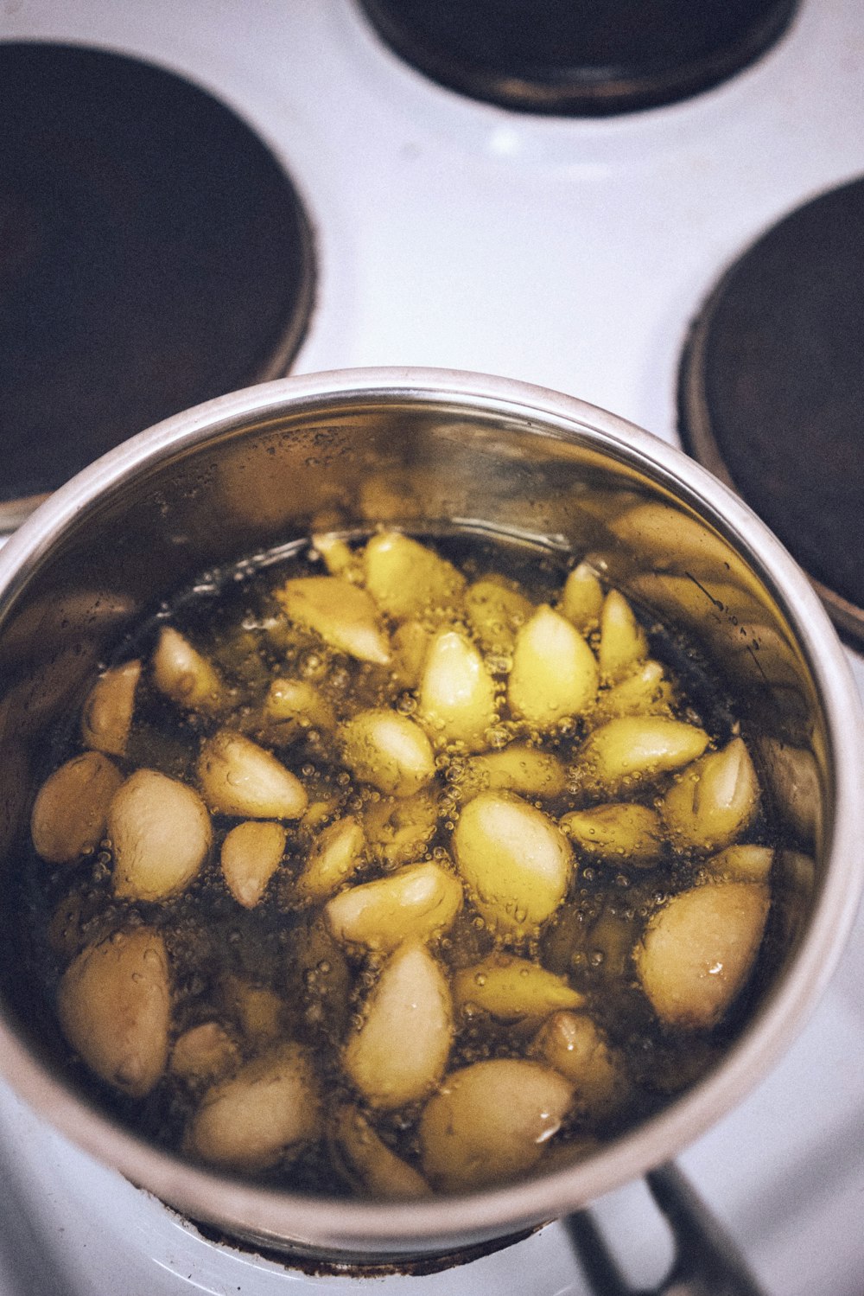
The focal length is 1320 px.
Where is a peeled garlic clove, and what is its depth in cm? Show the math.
Pixel: (119, 1008)
Endpoints: (117, 934), (124, 1093)
Size in pixels = √((124 - 117)² + (1093 - 934)²) = 159 px
Real size ≈ 2.9 cm
Distance = focal length × real size / size in pixels = 1320 × 2.9 / 159 = 24.1 cm
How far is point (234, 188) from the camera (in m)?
0.35
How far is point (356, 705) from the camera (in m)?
0.29
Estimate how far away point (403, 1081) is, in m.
0.24
